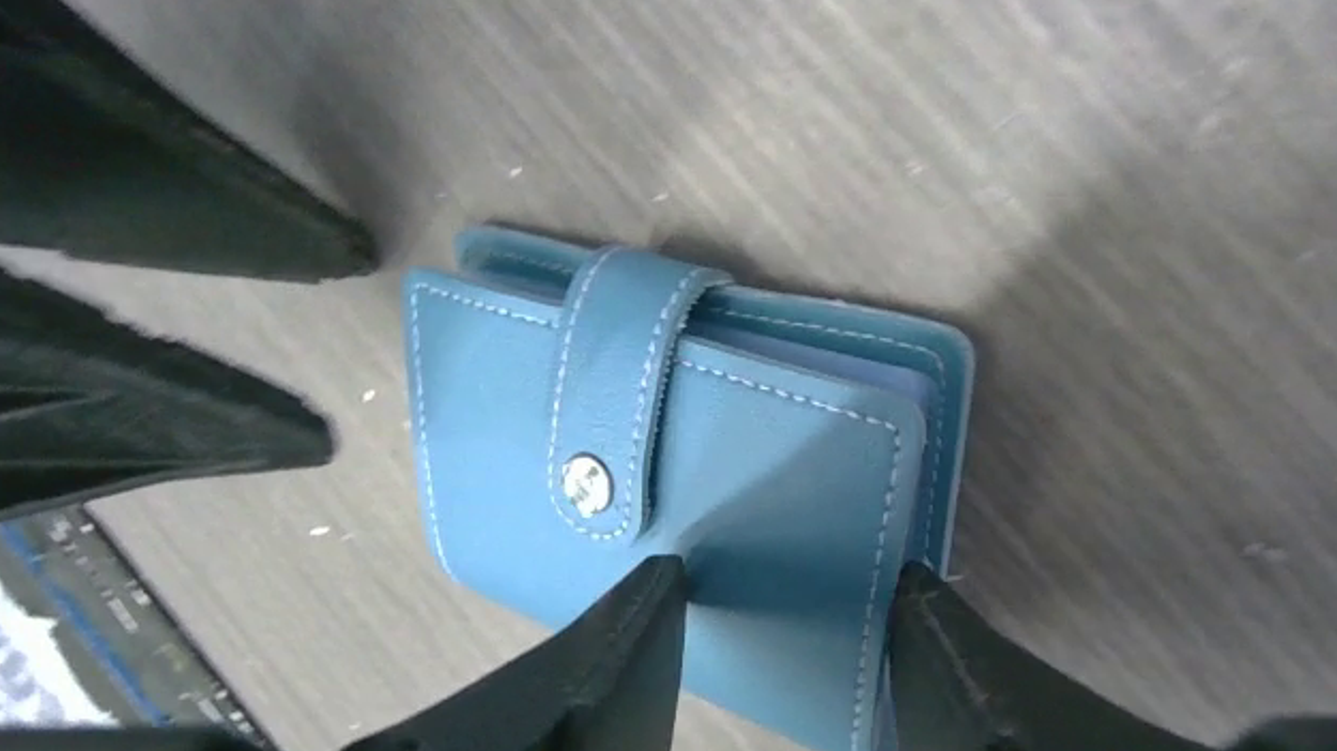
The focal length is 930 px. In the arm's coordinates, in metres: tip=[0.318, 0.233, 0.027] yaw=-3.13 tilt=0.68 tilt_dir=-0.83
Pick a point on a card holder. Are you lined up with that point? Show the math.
Card holder: at (662, 409)
Spot straight below the gripper: (780, 577)
Error right in the picture ≈ -0.018 m
Error up in the picture ≈ 0.027 m
Picture right, in the arm's axes = (cos(yaw), sin(yaw)) = (cos(-3.13), sin(-3.13)) = (-1.000, -0.012)
Picture up, in the arm's axes = (-sin(yaw), cos(yaw)) = (0.012, -1.000)
Move = error right × picture right + error up × picture up = -0.018 × (-1.000, -0.012) + 0.027 × (0.012, -1.000) = (0.018, -0.027) m
Goal = tip + move = (0.318, 0.233) + (0.018, -0.027) = (0.336, 0.206) m
Length of the move = √(0.018² + (-0.027)²) = 0.032 m
Lined up (within 0.02 m)? 0.032 ≥ 0.02, so no
